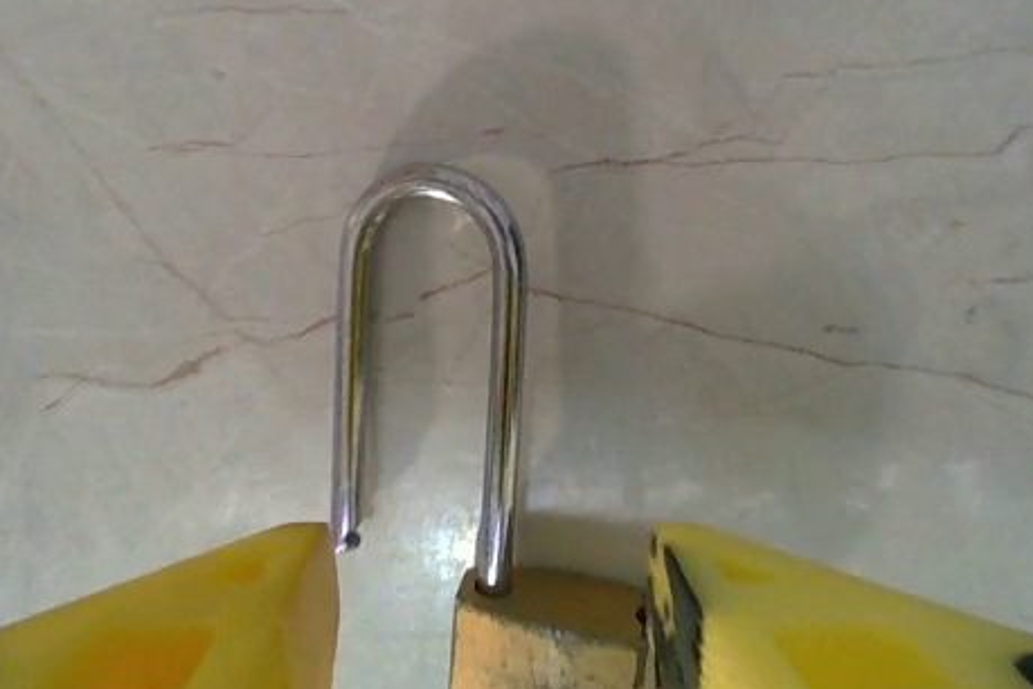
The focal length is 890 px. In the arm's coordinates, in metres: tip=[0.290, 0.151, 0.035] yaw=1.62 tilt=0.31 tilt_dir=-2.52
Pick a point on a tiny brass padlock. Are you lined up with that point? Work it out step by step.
Tiny brass padlock: pixel (543, 685)
Going straight down, the gripper lands at: (520, 466)
Gap right in the picture: about 0.004 m
Gap up in the picture: about -0.022 m
Picture right, in the arm's axes = (cos(yaw), sin(yaw)) = (cos(1.62), sin(1.62)) = (-0.049, 0.999)
Picture up, in the arm's axes = (-sin(yaw), cos(yaw)) = (-0.999, -0.049)
Move = gap right * picture right + gap up * picture up = 0.004 * (-0.049, 0.999) + (-0.022) * (-0.999, -0.049) = (0.022, 0.005) m
Goal = tip + move = (0.290, 0.151) + (0.022, 0.005) = (0.312, 0.156) m
Length of the move = sqrt(0.022^2 + 0.005^2) = 0.023 m
Lined up (within 0.02 m)? 0.023 >= 0.02, so no
